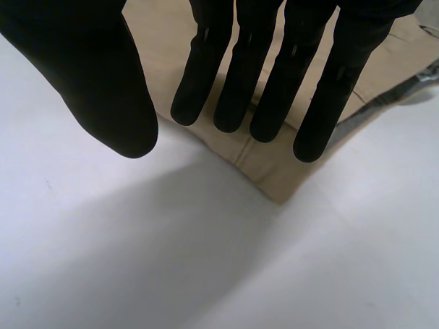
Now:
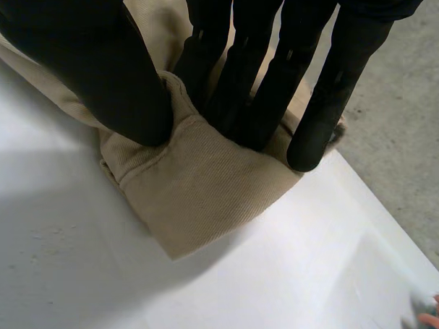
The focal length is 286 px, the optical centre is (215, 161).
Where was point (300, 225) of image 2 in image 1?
[420, 147]
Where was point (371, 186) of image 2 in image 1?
out of view
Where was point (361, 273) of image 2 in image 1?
out of view
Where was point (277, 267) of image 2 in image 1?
[402, 175]
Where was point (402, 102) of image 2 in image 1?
out of view
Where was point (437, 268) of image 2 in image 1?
out of view
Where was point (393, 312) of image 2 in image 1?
out of view
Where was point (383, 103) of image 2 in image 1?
out of view
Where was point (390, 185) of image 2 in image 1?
out of view
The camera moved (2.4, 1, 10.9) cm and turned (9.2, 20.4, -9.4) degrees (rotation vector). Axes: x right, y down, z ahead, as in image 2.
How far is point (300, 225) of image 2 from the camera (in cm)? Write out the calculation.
Same point in image 1: (420, 147)
Lens distortion: small
With the camera's turn undone = (420, 147) rotated by (-9.2, -20.4, 9.4) degrees = (291, 213)
Parallax in y = 213 − 225 = -12 px
Pixels from centre = 213 − 161 = 52 px
Depth = (focal length × move down − pixels from centre × move ahead) / parallax = (286 × 1 − 52 × 10.9) / (-12) = (286 − 566.8) / (-12) = -280.8 / (-12) = 23.4 cm
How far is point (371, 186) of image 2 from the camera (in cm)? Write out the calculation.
Same point in image 1: out of view, so can't triangulate
Depth by eye ≈ 54.2 cm
